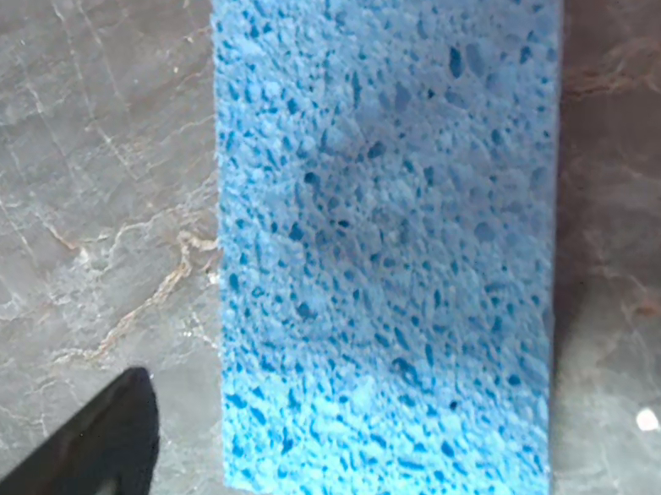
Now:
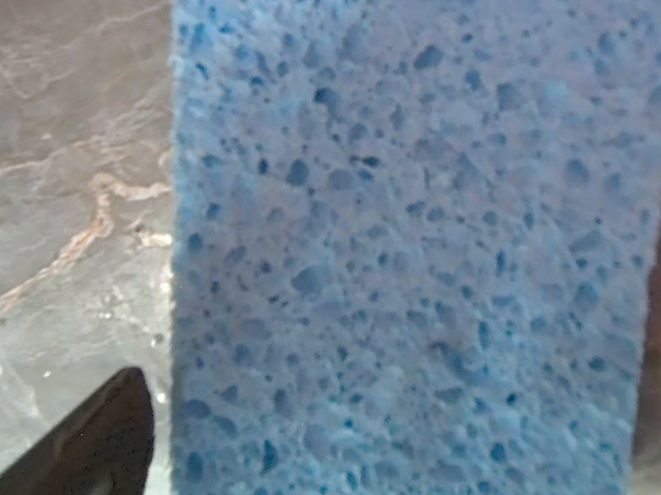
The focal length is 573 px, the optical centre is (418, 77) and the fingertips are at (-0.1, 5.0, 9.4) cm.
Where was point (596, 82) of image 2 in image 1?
[492, 165]
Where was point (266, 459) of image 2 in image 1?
[285, 443]
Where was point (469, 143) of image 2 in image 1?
[408, 210]
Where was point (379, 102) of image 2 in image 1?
[346, 182]
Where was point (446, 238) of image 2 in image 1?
[398, 280]
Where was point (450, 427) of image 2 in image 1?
[410, 426]
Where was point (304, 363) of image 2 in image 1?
[307, 371]
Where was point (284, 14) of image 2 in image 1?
[282, 123]
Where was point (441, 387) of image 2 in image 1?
[401, 394]
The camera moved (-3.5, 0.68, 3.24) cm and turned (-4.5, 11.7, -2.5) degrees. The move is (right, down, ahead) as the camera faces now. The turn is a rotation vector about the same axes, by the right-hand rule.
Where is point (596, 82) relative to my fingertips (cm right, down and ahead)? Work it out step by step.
Same point in image 1: (492, 165)
Lens distortion: small
Without the rotation = (492, 165) rotated by (4.5, -11.7, 2.5) degrees = (371, 119)
Shift in x = 371 - 596 = -225 px
Pixels from centre = 371 - 418 = -47 px
Depth = (focal length * move right - pixels from centre * move ahead) / shift = (573 * (-3.5) - (-47) * 3.24) / (-225) = (-2005.5 - (-152.28)) / (-225) = -1853.22 / (-225) = 8.2 cm
Right of the camera = (x - centre x) * depth / focal length = (596 - 418) * 8.2 / 573 = 2.5 cm
Down from the camera = (y - centre y) * depth / focal length = (82 - 77) * 8.2 / 573 = 0.1 cm
Offset = (right, down, depth) - fingertips = (2.5, 0.1, 8.2) - (-0.1, 5.0, 9.4) = (2.6, -4.9, -1.2) cm
Is that point where the fingertips would close? no
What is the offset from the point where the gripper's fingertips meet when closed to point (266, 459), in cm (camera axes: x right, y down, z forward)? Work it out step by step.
Same point in image 1: (285, 443)
Lens distortion: small
Without the rotation = (285, 443) rotated by (4.5, -11.7, 2.5) degrees = (147, 397)
Shift in x = 147 - 266 = -119 px
Pixels from centre = 147 - 418 = -271 px
Depth = (focal length * move right - pixels from centre * move ahead) / shift = (573 * (-3.5) - (-271) * 3.24) / (-119) = (-2005.5 - (-878.04)) / (-119) = -1127.46 / (-119) = 9.5 cm
Right of the camera ≈ -2.5 cm
Down from the camera ≈ 6.0 cm
Offset = (right, down, depth) - fingertips = (-2.5, 6.0, 9.5) - (-0.1, 5.0, 9.4) = (-2.4, 1.0, 0.1) cm
Is that point where the fingertips would close? maybe
